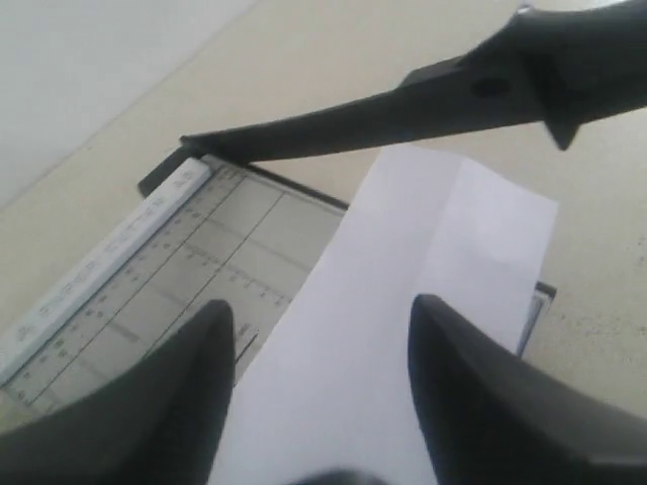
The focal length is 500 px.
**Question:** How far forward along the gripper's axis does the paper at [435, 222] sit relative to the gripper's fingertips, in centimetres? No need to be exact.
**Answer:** Estimated 15 centimetres.

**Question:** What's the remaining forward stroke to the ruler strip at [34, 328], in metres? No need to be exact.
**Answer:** About 0.12 metres, forward only.

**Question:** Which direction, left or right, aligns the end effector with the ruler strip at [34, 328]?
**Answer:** I'm going with left.

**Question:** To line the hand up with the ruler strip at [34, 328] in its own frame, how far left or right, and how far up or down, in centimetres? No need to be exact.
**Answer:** Move 15 centimetres left and 7 centimetres down.

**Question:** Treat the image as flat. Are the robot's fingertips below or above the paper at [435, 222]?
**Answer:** In the image, the robot's fingertips are below the paper at [435, 222].

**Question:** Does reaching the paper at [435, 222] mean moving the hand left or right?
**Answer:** Confirmed: right.

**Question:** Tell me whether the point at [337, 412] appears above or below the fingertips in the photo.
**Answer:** In the photo, the point at [337, 412] is below the fingertips.

